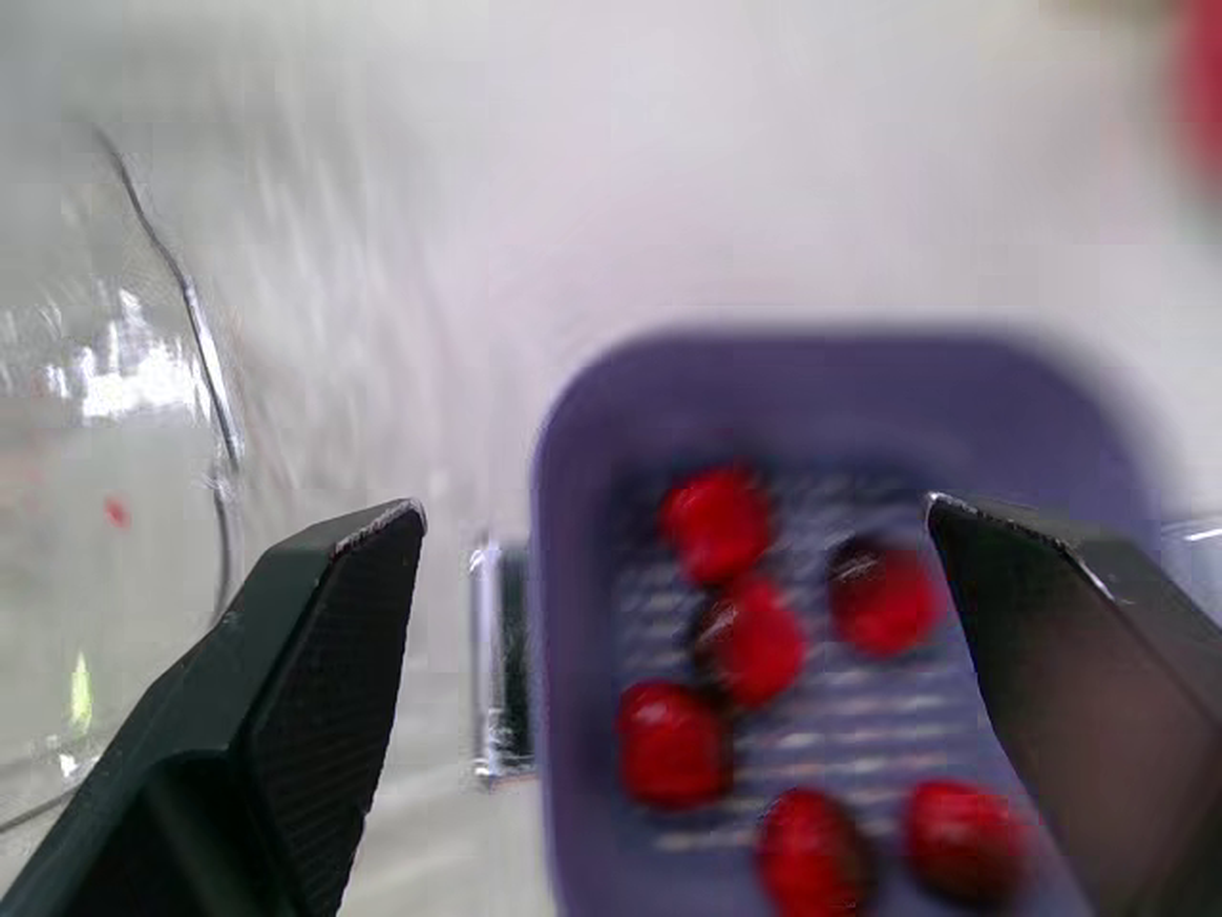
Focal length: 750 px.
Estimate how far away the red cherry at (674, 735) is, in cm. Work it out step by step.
Actual span ≈ 3.0 cm
Edges: (671, 683), (680, 809)
Apparent span = √((680 - 671)² + (809 - 683)²) = 126 px
Depth = focal length × actual span / apparent span = 750 × 3.0 / 126 = 17.9 cm
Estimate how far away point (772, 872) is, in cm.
17.7
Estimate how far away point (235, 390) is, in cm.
21.2
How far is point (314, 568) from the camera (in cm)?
7.2
